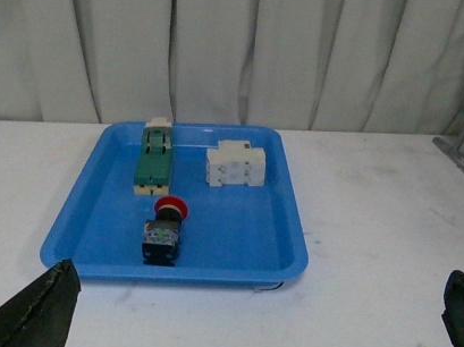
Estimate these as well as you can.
the blue tray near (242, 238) distance (gripper tips) (centimeters) = 41.5
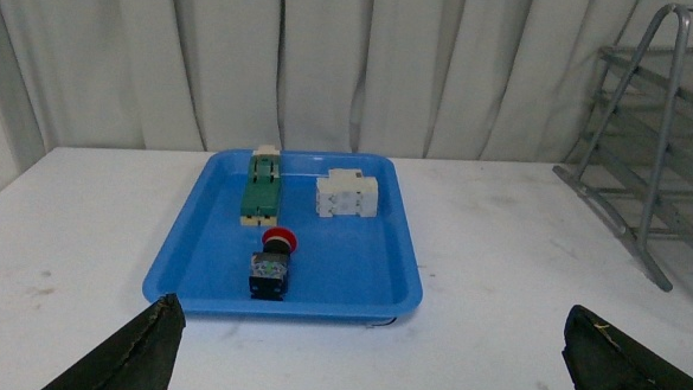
the blue tray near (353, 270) distance (gripper tips) (centimeters) = 41.6
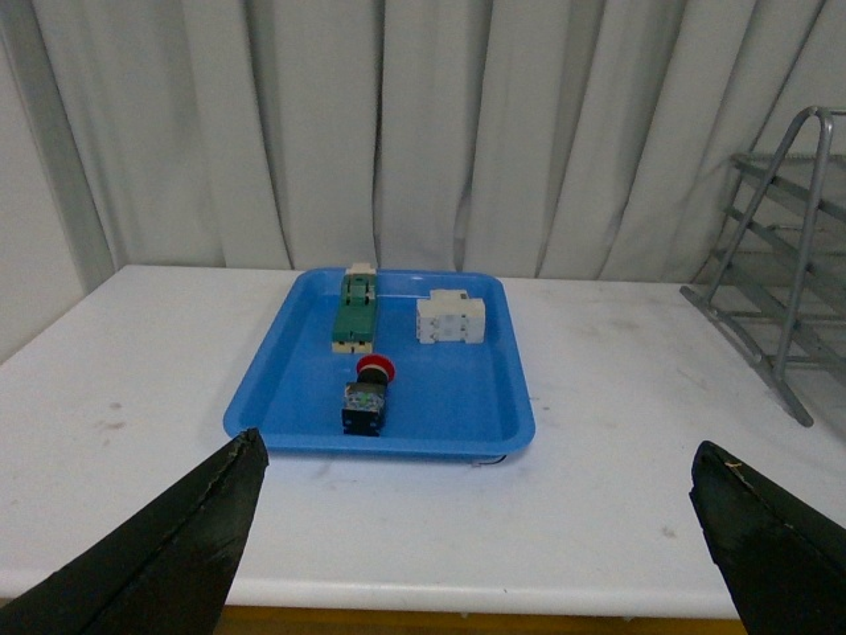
the blue tray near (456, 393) distance (gripper tips) (centimeters) = 42.8
